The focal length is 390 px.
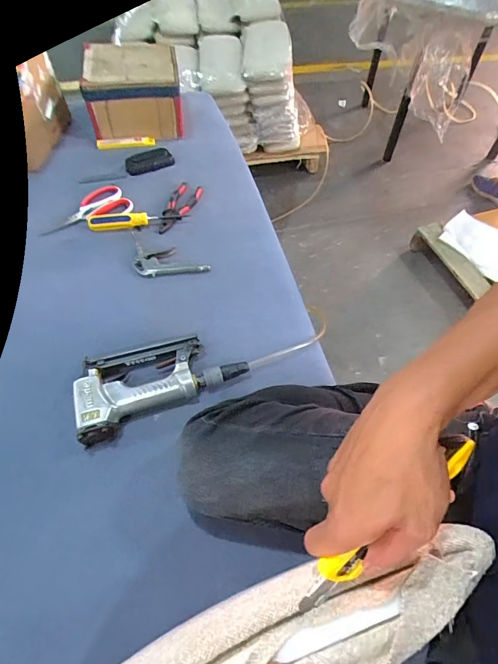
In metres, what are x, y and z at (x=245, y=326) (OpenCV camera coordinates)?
(-0.006, -0.010, 0.680)

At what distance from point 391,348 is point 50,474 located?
1.317 m

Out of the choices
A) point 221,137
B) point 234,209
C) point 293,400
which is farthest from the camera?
point 221,137

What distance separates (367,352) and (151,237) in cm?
104.7

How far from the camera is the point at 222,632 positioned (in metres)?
0.276

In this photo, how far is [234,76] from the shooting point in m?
1.850

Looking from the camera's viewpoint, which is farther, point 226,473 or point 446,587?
point 226,473

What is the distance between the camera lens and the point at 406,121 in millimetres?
1913

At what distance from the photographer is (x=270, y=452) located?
42.4 centimetres

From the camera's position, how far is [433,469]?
239mm

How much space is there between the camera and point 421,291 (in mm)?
1748

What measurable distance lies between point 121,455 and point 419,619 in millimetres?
398

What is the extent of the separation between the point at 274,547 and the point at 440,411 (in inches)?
13.39

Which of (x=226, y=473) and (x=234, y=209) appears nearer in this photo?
(x=226, y=473)

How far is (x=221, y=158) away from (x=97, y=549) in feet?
2.890

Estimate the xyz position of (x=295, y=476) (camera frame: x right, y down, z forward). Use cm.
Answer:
(4.9, 15.4, 41.3)

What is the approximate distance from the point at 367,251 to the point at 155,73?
1217 mm

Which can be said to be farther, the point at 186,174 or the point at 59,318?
the point at 186,174

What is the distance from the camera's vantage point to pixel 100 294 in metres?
0.690

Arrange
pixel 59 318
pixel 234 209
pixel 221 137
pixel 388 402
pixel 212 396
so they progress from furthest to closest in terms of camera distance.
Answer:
pixel 221 137
pixel 234 209
pixel 59 318
pixel 212 396
pixel 388 402

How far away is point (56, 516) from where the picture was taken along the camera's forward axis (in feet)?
1.628

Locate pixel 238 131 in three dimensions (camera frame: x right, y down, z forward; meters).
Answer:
(-0.054, -1.049, 2.026)

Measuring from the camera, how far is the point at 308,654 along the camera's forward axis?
0.265 metres
